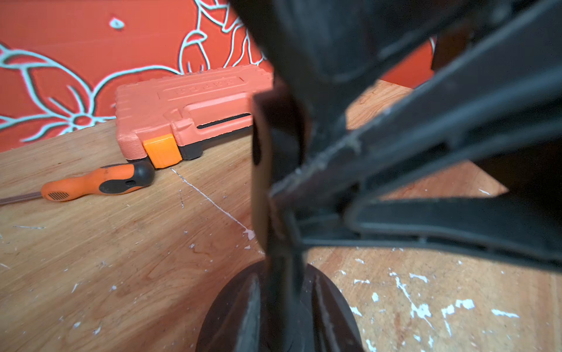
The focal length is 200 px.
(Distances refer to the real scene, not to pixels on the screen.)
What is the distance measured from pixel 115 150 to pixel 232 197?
0.215 meters

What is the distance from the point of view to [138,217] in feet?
0.716

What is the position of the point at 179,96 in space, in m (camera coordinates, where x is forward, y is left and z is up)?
(0.312, 0.166, 0.109)

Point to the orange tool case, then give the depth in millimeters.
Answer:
(145, 116), 266 millimeters

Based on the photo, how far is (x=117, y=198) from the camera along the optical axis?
0.237 m

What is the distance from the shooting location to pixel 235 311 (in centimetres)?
7.0

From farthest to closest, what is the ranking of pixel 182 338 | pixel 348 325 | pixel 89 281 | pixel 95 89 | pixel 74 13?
pixel 95 89
pixel 74 13
pixel 89 281
pixel 182 338
pixel 348 325

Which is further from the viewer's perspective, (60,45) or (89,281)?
(60,45)

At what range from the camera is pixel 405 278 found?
17.8 cm

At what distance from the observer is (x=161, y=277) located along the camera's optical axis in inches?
6.86

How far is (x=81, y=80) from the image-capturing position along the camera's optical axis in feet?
1.140

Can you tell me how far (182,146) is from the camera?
0.265m

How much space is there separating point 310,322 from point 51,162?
1.301 feet

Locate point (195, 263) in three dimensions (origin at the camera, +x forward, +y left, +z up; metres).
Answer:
(0.183, 0.082, -0.081)

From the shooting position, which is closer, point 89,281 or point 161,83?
point 89,281

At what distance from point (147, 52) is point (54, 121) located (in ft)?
0.651

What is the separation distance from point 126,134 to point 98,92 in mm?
230

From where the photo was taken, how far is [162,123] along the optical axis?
0.830ft
